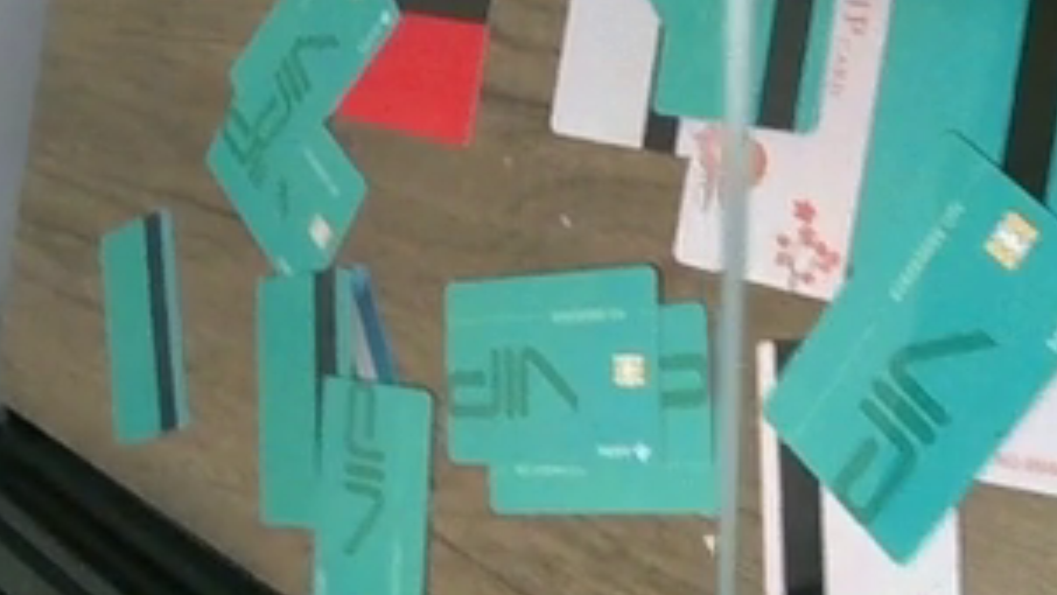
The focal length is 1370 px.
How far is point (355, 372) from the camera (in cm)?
44.6
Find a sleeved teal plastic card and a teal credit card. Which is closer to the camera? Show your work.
Sleeved teal plastic card: at (141, 246), depth ≈ 53.8 cm
Teal credit card: at (936, 348), depth ≈ 30.7 cm
Compare the depths: 30.7 < 53.8
Closer to the camera: teal credit card
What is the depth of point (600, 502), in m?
0.373
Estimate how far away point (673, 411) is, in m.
0.358
